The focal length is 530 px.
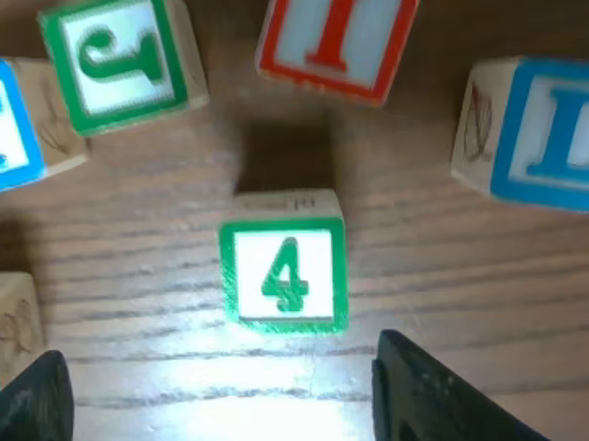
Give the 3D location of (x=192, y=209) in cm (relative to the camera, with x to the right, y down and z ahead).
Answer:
(-3.1, -0.3, 15.6)

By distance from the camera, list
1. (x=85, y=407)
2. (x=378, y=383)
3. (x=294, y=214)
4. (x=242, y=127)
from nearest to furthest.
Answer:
(x=378, y=383) → (x=294, y=214) → (x=242, y=127) → (x=85, y=407)

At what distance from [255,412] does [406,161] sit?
0.302 ft

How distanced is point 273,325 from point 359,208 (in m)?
0.04

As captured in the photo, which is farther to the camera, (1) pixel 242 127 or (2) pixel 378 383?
(1) pixel 242 127

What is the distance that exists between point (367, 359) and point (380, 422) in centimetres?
7.0

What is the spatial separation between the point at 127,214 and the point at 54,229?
25mm

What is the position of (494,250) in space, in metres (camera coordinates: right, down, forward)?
(0.055, 0.008, 0.159)

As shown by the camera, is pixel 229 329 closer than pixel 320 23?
No

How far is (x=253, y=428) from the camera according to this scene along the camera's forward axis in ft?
0.57

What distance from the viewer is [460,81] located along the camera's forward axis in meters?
0.15

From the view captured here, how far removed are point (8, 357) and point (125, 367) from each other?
38mm

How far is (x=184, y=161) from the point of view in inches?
5.98

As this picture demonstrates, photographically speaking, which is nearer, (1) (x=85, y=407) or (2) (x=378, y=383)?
(2) (x=378, y=383)

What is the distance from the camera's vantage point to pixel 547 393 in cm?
17.0

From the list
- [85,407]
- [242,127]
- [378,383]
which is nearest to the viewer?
[378,383]

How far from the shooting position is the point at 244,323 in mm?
132

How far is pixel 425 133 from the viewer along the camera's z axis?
0.493ft

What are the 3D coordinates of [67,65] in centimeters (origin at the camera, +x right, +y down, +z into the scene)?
(-5.3, -3.6, 11.6)

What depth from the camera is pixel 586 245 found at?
6.25 inches

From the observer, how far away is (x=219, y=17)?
0.14 meters

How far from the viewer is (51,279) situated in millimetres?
161

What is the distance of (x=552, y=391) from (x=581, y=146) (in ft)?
0.27
